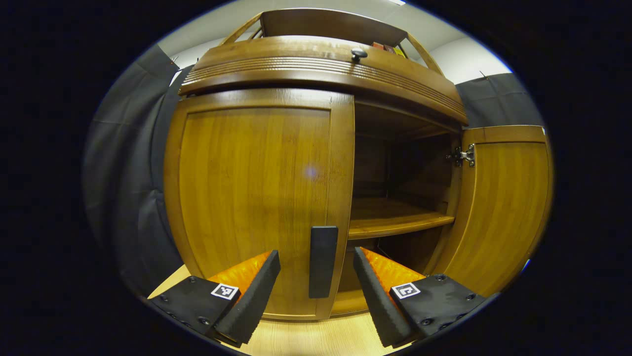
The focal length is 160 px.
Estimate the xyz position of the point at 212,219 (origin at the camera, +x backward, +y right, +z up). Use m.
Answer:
(-0.182, -0.144, -0.062)

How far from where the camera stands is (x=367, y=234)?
21.4cm

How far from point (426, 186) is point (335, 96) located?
0.344 metres

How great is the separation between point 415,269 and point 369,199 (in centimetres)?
31.4

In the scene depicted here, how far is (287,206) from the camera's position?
0.197 metres

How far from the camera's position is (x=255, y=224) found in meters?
0.193

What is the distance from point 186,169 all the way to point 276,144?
13.9 cm

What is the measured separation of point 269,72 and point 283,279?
0.349 m

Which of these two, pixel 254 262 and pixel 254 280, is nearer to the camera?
pixel 254 280

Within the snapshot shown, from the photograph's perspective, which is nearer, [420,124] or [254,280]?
[254,280]

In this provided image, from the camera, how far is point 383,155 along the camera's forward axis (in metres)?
0.543

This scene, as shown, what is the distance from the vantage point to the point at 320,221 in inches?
8.03

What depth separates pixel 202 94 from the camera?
15.9 cm

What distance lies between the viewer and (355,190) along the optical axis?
55.0 centimetres

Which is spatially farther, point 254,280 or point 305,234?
point 305,234

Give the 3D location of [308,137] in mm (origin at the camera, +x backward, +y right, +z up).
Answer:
(-191, -8, 60)

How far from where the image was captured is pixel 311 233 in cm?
17.2

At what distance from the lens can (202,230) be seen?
0.180m

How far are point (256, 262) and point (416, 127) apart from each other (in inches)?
15.46

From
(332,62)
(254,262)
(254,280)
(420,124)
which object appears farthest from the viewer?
(420,124)

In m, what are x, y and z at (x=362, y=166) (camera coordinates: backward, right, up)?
(-0.543, 0.170, 0.054)

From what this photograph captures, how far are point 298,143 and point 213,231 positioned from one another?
186 mm

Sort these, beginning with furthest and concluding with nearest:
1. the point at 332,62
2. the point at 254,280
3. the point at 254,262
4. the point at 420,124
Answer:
the point at 420,124 → the point at 332,62 → the point at 254,262 → the point at 254,280
